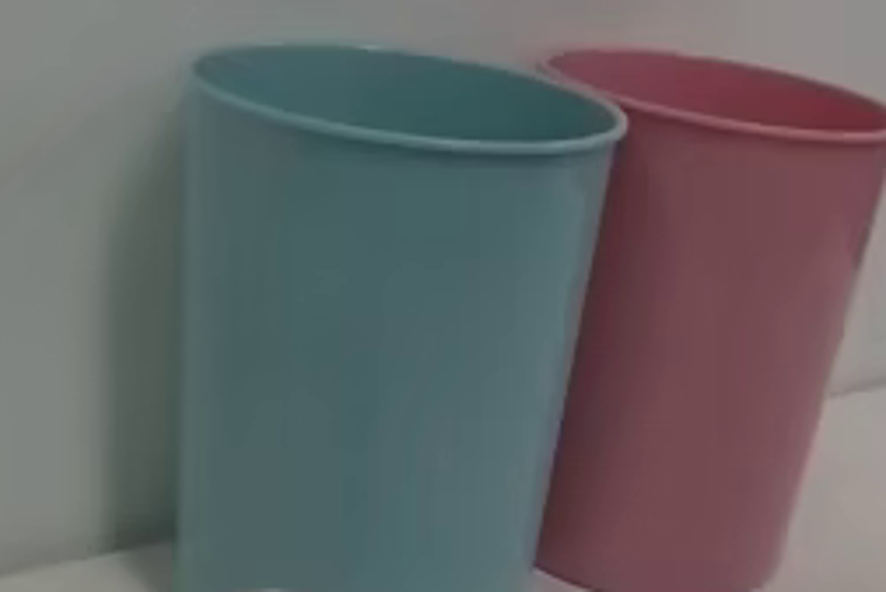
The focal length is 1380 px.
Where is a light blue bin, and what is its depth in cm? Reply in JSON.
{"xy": [376, 313], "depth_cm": 46.8}
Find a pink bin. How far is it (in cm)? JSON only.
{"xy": [733, 243], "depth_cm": 55.8}
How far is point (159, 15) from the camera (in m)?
0.525
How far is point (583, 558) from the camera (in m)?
0.633
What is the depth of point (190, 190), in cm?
48.8
